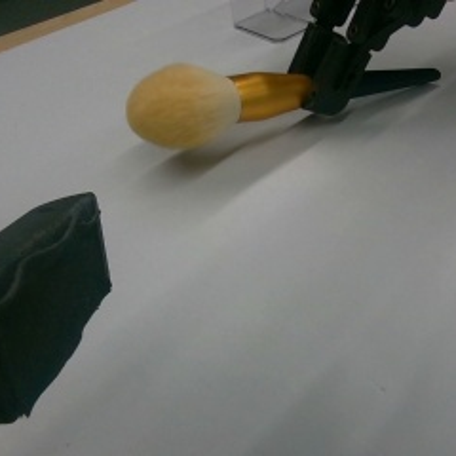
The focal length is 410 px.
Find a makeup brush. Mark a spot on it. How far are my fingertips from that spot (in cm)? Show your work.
Where the fingertips would meet: pixel (290, 210), depth ≈ 10.8 cm
Makeup brush: pixel (187, 103), depth ≈ 19.0 cm
Forward = object depth - fingertip depth = 19.0 - 10.8 = 8.2 cm
Right of the fingertips ≈ -4.4 cm
Down from the fingertips ≈ -5.3 cm
Distance = √(forward² + right² + down²) = √(8.2² + (-4.4)² + (-5.3)²) = 10.7 cm
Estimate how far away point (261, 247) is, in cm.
18.7
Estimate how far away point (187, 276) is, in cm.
17.9
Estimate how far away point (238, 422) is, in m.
0.136
